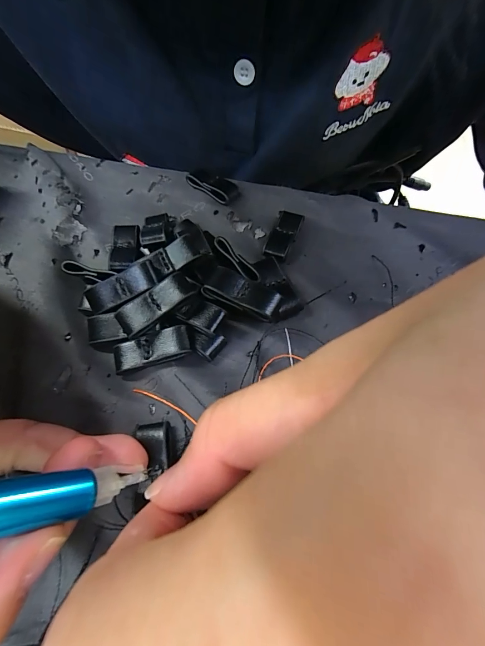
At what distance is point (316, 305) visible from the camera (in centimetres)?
12.4

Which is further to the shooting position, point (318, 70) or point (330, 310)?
point (318, 70)

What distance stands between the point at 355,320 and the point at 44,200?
0.151m

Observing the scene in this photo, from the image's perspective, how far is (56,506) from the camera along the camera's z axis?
0.067 meters

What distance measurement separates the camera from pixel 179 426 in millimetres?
104

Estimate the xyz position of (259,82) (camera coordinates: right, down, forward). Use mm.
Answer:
(10, -141, 183)

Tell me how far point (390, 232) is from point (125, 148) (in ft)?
0.626

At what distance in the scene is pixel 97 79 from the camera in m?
0.182

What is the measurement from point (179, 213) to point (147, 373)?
83 millimetres

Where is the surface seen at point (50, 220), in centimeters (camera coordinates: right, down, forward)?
(-8.7, -4.6, 14.2)

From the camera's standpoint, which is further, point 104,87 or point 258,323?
point 104,87

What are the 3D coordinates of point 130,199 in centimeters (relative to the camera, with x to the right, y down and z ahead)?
(-5.7, -6.3, 15.9)

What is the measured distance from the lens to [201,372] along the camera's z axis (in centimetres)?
11.0

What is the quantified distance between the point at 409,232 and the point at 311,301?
5.8 cm

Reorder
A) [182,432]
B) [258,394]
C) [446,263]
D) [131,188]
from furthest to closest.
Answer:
1. [131,188]
2. [446,263]
3. [182,432]
4. [258,394]

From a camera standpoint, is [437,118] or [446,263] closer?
[446,263]

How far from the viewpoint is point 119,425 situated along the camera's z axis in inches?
4.08

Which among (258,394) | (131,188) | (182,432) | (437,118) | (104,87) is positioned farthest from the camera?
(437,118)

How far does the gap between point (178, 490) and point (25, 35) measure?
0.766 feet

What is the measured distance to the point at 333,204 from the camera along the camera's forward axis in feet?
0.503

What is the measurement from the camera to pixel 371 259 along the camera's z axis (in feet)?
0.453

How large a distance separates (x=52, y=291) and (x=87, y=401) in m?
0.049

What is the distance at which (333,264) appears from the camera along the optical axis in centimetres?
13.7
